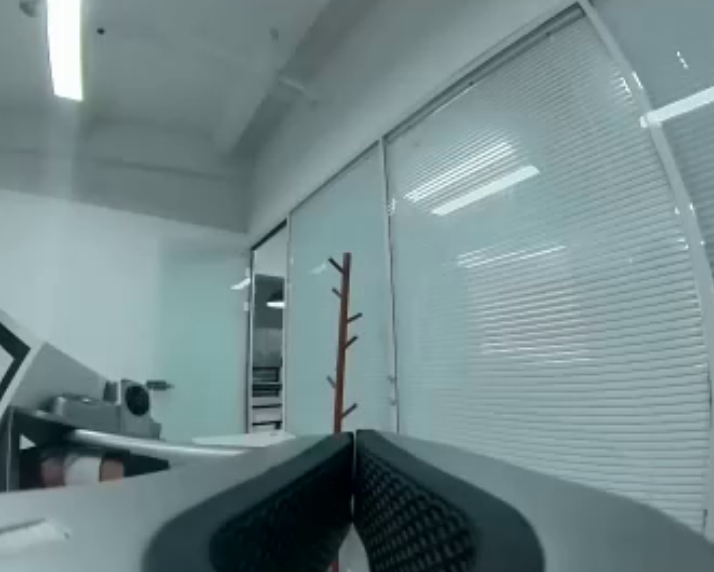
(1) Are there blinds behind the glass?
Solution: Yes, there are horizontal blinds behind the glass on the right.
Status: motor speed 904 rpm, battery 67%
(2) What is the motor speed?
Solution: The motor speed is 904 rpm.
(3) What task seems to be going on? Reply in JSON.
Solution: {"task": "unclear", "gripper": "closed, with nothing visibly held", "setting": "office-like room"}
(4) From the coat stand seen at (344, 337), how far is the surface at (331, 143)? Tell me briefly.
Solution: ~1.42m
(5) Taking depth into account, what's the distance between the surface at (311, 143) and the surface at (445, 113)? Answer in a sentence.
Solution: I'd say 1.28m.
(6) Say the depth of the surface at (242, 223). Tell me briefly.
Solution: Roughly 3.32m from the viewpoint.
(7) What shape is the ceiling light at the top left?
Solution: It is a long, narrow rectangle.
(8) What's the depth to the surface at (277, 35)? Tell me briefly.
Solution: About 2.04m.
